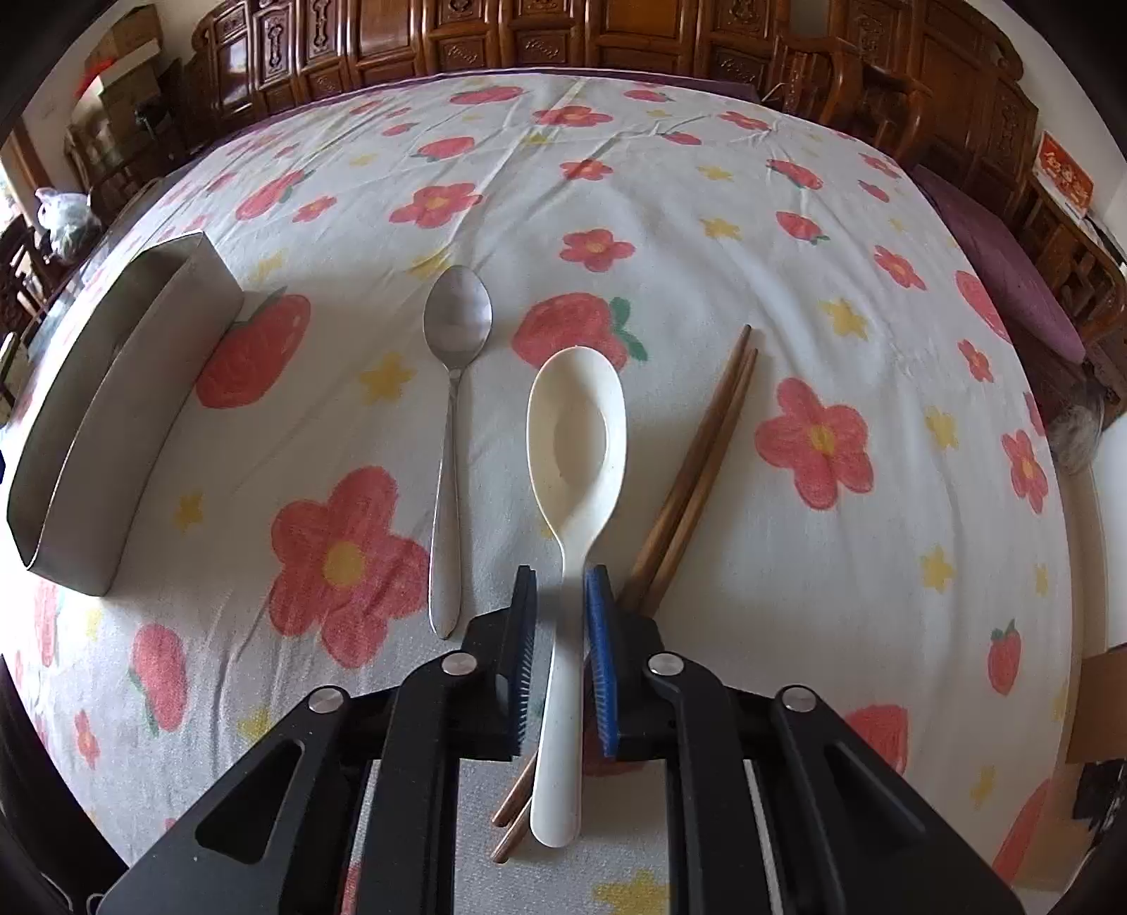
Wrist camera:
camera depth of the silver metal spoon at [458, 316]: 16.7 cm
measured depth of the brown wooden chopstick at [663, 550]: 13.2 cm
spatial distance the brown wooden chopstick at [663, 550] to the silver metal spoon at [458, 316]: 12.1 cm
